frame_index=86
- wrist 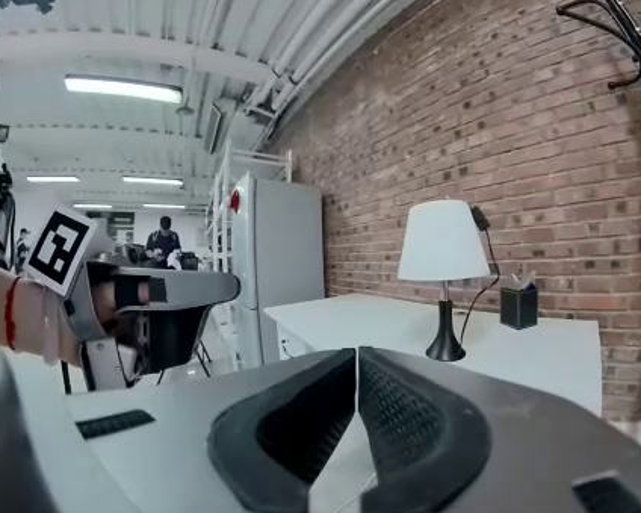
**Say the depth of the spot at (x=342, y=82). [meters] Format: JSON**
{"result_m": 1.50}

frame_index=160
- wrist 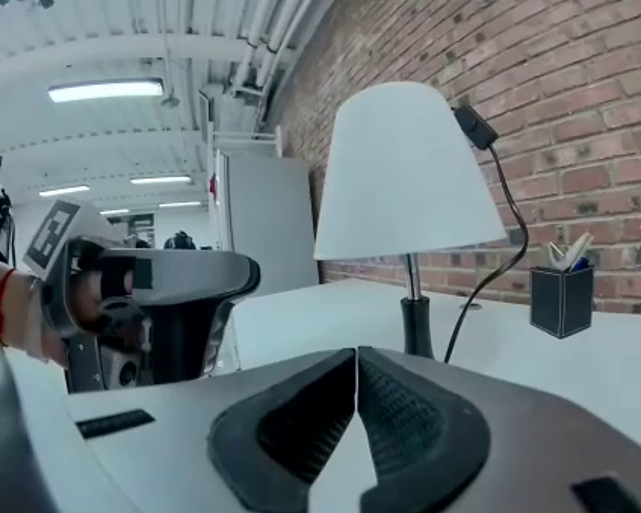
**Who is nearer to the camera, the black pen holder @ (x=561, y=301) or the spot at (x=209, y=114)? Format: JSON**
{"result": "black pen holder @ (x=561, y=301)"}

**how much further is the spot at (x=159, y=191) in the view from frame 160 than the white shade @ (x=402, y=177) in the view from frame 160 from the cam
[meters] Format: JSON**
{"result_m": 4.50}

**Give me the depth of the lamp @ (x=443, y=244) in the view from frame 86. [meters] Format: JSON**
{"result_m": 0.42}

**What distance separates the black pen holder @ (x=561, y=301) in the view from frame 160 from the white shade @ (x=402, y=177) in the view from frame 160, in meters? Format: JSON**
{"result_m": 0.37}

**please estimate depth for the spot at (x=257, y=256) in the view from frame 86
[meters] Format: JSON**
{"result_m": 1.41}

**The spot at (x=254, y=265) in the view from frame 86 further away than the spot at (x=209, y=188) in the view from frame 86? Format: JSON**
{"result": false}

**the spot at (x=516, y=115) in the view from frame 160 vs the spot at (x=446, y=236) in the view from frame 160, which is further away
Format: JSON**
{"result": "spot at (x=516, y=115) in the view from frame 160"}

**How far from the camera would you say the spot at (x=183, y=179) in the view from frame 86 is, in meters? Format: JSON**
{"result_m": 4.59}

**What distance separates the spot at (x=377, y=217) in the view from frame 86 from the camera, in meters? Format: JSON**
{"result_m": 1.27}

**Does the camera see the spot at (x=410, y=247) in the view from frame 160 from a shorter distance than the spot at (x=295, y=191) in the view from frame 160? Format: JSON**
{"result": true}

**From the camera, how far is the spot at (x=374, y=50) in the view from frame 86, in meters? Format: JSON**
{"result_m": 1.17}

